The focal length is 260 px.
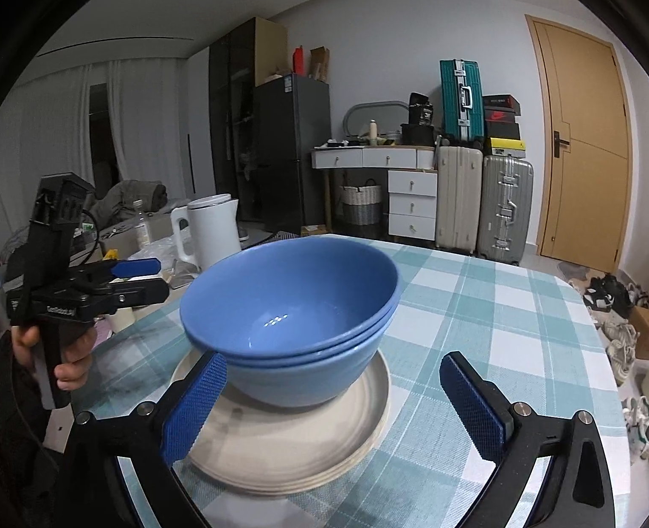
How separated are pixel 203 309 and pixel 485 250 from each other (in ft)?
6.36

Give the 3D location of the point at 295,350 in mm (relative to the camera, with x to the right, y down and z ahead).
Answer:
(-16, 47, 136)

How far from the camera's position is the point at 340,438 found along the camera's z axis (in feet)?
0.59

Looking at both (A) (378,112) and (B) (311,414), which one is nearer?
(B) (311,414)

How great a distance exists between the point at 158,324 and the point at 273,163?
2313mm

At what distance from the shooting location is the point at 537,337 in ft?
0.94

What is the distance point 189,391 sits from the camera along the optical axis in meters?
0.07

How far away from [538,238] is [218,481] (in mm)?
2715

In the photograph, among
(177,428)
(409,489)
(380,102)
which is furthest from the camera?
(380,102)

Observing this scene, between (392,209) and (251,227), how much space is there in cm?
166.9

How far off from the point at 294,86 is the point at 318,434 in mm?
2526

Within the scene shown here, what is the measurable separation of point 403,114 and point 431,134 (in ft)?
1.60

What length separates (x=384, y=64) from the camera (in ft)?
6.40

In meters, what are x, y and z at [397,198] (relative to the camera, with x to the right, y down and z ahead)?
(0.560, -0.515, 1.934)

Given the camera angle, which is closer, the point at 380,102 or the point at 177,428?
the point at 177,428

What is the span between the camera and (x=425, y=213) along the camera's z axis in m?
1.84

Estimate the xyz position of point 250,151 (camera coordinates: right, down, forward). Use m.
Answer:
(-0.822, -1.257, 2.629)

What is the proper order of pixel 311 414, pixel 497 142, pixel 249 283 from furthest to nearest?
pixel 497 142 > pixel 249 283 > pixel 311 414

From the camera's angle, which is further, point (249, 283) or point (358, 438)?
point (249, 283)

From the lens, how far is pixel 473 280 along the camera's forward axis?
18.48 inches

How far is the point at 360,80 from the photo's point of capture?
7.035 feet

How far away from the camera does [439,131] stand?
5.564 feet

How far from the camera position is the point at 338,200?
2.50 meters
